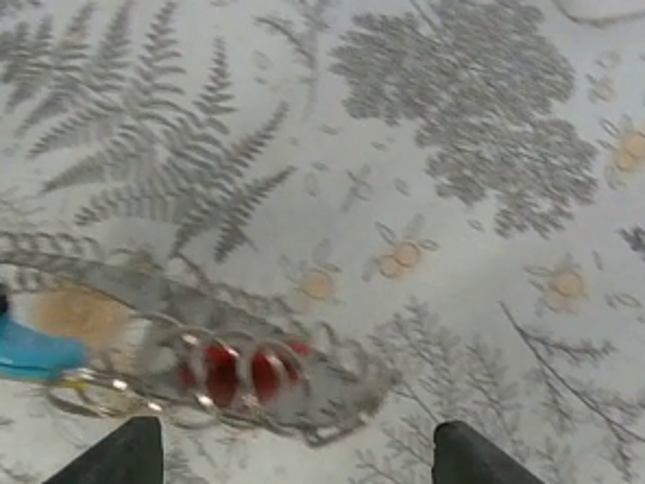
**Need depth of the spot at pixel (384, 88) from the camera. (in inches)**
That's 13.8in.

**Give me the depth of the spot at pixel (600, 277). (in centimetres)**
Somewhere near 31.6cm.

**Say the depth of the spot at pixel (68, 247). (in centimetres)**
Its depth is about 35.1cm.

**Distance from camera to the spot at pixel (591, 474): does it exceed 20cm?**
yes

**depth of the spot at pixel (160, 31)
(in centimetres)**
Around 37.4cm.

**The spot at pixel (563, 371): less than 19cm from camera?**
no

